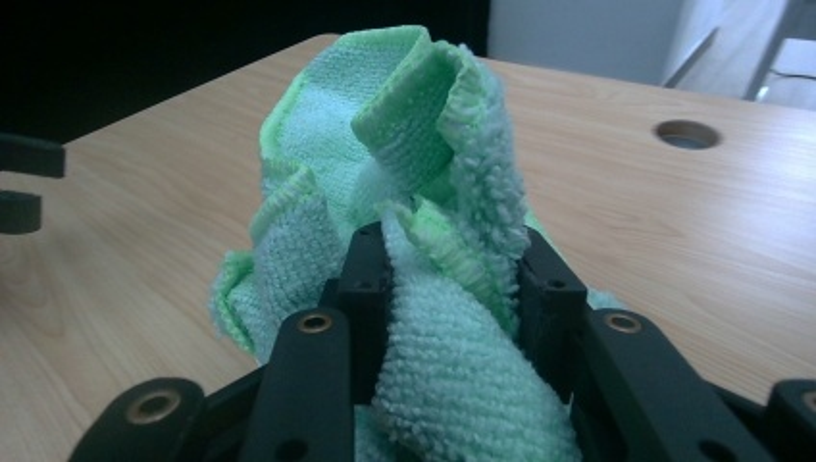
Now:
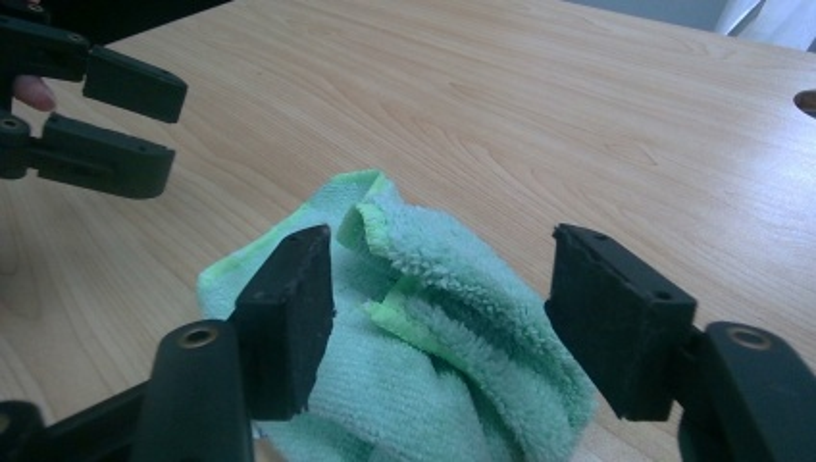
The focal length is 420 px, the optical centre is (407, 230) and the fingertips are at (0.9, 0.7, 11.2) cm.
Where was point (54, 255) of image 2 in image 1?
[70, 287]
